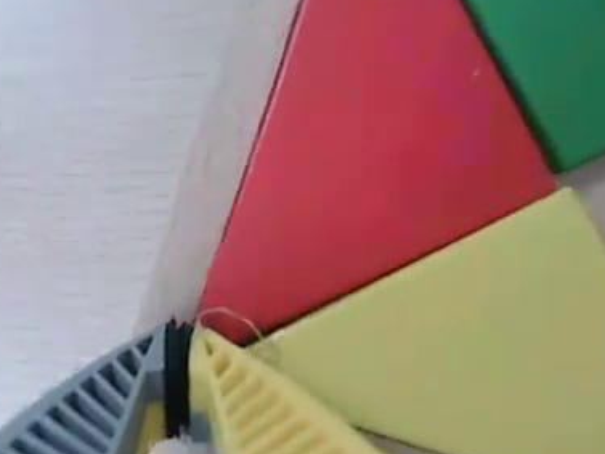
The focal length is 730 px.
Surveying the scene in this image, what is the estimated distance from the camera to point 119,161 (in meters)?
0.151

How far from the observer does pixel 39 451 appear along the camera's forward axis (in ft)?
0.296

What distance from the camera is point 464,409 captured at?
0.445 feet

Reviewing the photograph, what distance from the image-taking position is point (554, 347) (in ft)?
0.450

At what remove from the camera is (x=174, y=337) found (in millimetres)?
125

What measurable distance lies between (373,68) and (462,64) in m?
0.017

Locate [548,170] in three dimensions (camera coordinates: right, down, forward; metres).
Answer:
(0.046, -0.011, 0.145)

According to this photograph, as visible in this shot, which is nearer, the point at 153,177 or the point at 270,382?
the point at 270,382

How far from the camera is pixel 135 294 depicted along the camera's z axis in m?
0.150

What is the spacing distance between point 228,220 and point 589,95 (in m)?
0.071

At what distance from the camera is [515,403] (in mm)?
136

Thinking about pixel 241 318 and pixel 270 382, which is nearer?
pixel 270 382

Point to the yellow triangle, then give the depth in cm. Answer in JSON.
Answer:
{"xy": [490, 371], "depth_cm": 13.6}

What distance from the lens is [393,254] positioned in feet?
0.458

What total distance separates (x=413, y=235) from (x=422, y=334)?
18 mm

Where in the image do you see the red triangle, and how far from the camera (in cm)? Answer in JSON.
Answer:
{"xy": [377, 146], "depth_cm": 14.2}

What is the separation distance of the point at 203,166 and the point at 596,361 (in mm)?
81

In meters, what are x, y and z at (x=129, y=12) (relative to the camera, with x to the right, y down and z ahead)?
(-0.037, -0.046, 0.152)
